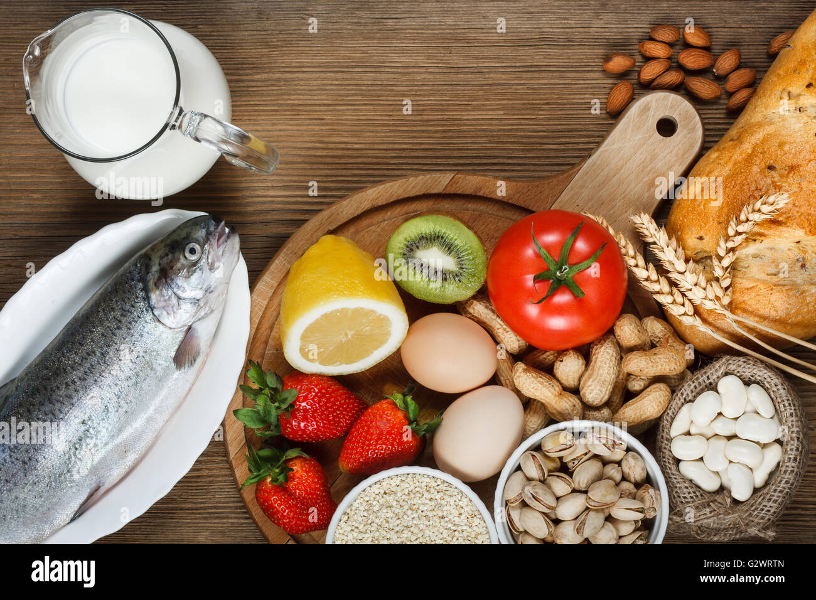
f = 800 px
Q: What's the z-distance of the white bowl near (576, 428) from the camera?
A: 47.4 cm
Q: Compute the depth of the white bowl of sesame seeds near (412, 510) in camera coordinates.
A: 47.1 cm
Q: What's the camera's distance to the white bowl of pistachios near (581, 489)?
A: 47.2 cm
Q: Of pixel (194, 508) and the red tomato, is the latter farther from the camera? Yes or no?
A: no
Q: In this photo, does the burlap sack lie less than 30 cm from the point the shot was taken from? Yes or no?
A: no
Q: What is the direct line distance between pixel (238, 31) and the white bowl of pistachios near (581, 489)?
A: 37.1 cm
